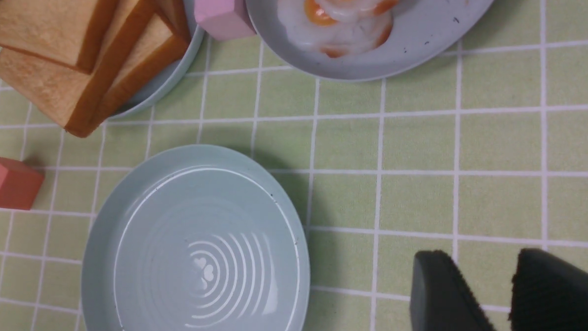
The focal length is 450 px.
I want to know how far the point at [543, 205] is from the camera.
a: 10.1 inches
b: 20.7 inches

a: 10.1 inches

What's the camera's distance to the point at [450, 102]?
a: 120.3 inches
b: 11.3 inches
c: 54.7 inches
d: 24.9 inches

b: 11.3 inches

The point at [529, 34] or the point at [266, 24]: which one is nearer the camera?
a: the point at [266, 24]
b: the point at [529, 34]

b: the point at [529, 34]

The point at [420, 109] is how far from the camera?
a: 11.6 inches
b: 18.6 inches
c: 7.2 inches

a: 11.6 inches

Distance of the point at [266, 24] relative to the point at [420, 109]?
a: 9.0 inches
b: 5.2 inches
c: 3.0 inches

b: 5.2 inches

